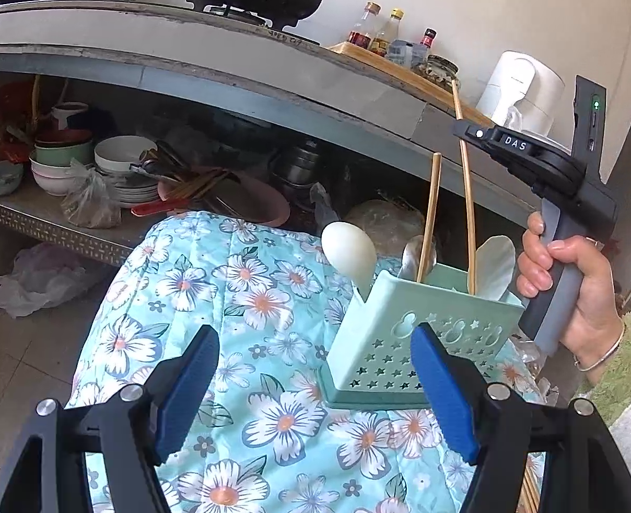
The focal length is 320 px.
Question: What is the depth value of the white spoon located at (349, 250)? Don't use digits.
Answer: Twenty-eight centimetres

Question: Locate a mint-green utensil caddy with one point.
Answer: (388, 349)

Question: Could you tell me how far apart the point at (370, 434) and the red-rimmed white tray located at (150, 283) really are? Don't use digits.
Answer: Not in view

Question: Next, the distance between the point at (128, 282) and the floral-covered table located at (262, 439). Don't use digits.
Answer: Twenty-three centimetres

